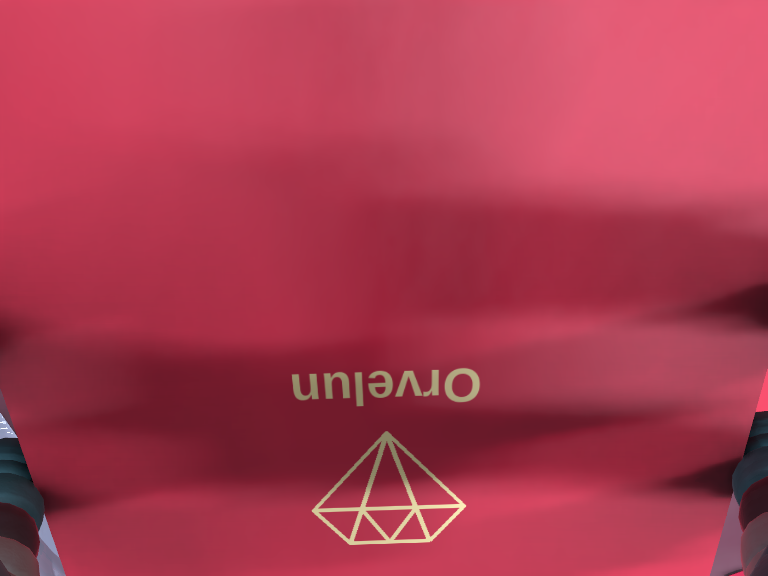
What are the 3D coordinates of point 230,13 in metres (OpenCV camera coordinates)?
(-0.020, -0.037, 0.085)

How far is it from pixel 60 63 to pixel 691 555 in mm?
144

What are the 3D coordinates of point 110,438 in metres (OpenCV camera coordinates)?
(-0.049, 0.027, 0.115)

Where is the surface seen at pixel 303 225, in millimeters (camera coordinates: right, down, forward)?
(-12, -10, 98)

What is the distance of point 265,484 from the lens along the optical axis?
120 mm

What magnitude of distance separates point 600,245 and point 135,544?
105 millimetres

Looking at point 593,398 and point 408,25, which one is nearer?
point 408,25

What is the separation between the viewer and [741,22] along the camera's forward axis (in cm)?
8.6

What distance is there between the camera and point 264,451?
0.117m

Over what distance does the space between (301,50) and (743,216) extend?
71 mm

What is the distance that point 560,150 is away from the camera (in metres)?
0.093

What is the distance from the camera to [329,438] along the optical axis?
11.6cm

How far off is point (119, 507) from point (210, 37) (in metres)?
0.089

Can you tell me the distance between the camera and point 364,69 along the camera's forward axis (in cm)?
8.8

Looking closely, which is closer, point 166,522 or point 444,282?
point 444,282

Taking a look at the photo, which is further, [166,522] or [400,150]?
[166,522]

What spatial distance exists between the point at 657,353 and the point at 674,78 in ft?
0.150

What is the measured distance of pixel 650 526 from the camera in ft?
0.416

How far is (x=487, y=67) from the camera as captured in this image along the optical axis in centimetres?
8.8

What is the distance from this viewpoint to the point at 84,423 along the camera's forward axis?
114 mm

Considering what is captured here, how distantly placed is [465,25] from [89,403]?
0.288 feet
